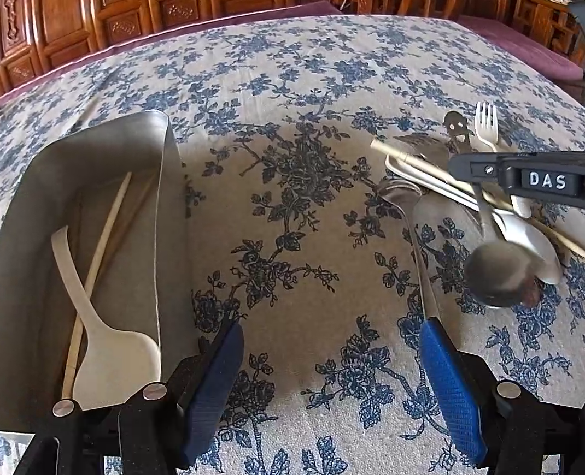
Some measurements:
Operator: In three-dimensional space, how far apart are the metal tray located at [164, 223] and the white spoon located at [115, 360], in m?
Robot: Around 0.072m.
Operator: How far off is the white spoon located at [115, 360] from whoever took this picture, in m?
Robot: Around 0.141m.
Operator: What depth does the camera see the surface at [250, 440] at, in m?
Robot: Around 0.132m.
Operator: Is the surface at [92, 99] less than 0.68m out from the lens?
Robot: Yes.
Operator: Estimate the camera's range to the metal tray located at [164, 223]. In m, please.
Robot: Around 0.157m.
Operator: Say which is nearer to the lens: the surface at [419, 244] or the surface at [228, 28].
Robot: The surface at [419, 244].
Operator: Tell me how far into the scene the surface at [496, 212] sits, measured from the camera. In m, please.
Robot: Around 0.190m.
